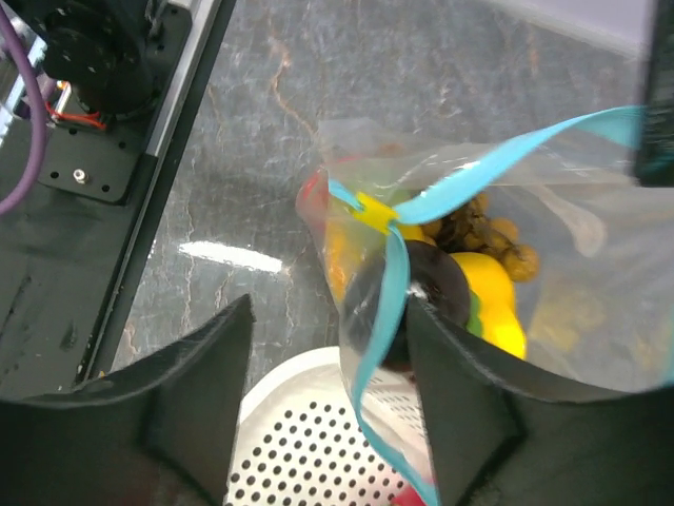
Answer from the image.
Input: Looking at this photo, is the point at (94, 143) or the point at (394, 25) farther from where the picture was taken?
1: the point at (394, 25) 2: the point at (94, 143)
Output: 1
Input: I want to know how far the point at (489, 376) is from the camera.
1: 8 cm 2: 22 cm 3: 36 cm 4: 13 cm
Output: 1
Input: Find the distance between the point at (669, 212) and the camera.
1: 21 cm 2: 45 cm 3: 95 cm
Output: 2
